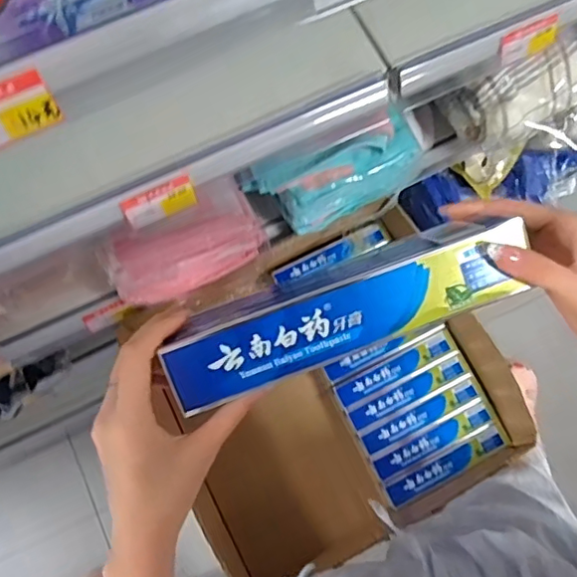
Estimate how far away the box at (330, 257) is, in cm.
81.2
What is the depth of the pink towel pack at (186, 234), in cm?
66.4
